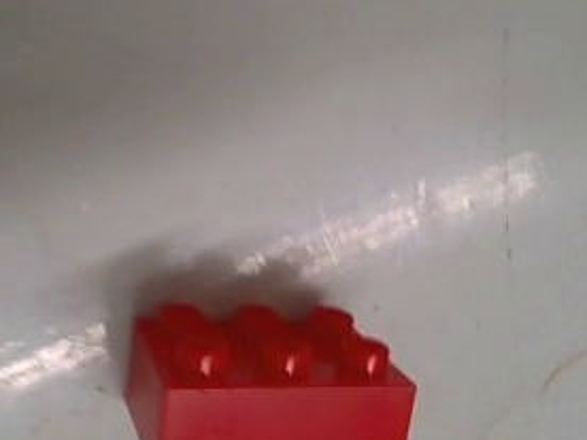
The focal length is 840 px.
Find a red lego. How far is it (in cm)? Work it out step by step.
Location: (256, 394)
Edge pixels: (128, 394), (415, 394)
Span in pixels = 415 - 128 = 287 px
Physical span: about 5.4 cm
Distance from the camera = focal length * physical span / span in pixels = 840 * 5.4 / 287 = 15.8 cm
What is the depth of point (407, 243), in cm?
18.1
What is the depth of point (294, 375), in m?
0.150
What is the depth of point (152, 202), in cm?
16.5
